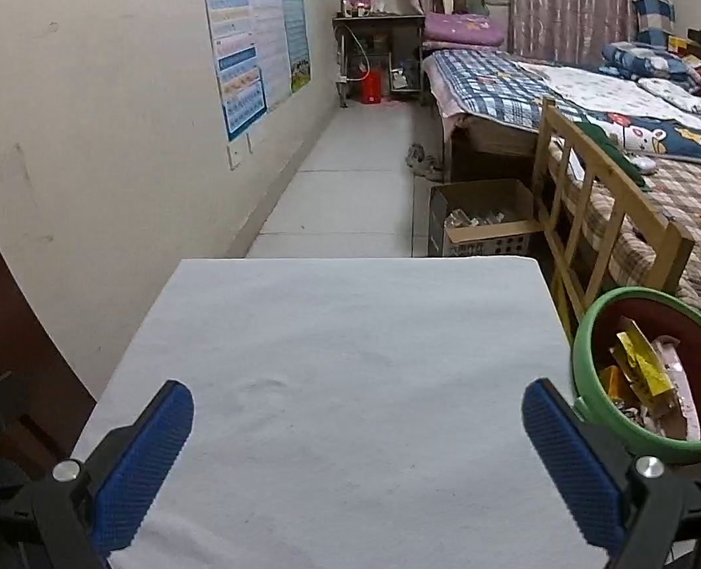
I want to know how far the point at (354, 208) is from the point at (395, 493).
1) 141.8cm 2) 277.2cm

1

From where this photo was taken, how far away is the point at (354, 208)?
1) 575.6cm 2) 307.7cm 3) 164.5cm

3

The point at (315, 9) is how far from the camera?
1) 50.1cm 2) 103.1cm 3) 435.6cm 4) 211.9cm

4

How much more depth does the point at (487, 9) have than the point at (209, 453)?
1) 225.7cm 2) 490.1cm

1

